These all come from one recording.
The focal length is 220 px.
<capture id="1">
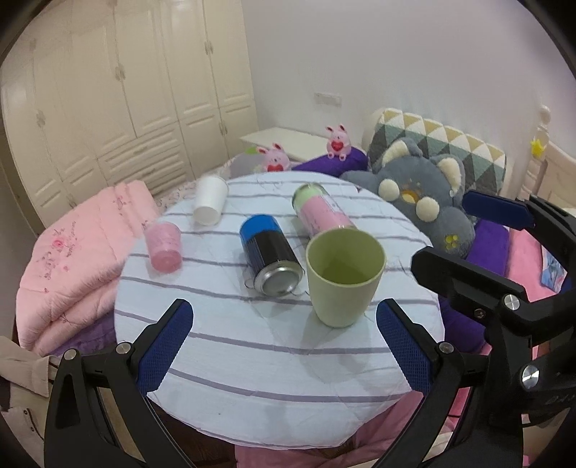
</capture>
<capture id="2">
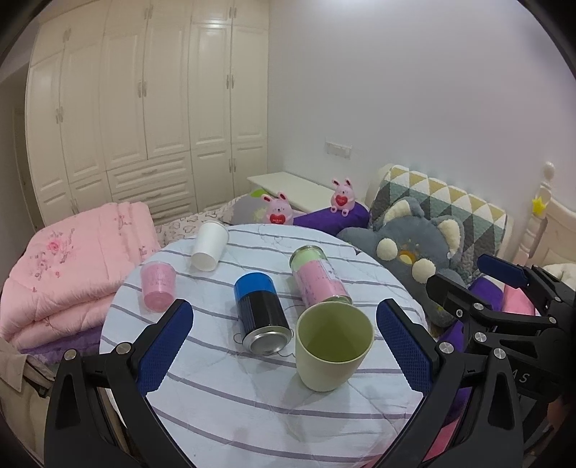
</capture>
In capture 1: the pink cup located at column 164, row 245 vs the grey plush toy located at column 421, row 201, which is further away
The grey plush toy, I'd say.
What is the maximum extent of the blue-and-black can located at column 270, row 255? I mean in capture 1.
Roughly 12.2 centimeters at its longest.
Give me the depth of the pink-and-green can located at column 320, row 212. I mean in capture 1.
The camera is 31.8 centimeters from the pink-and-green can located at column 320, row 212.
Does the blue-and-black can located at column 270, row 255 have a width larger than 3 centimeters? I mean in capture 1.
yes
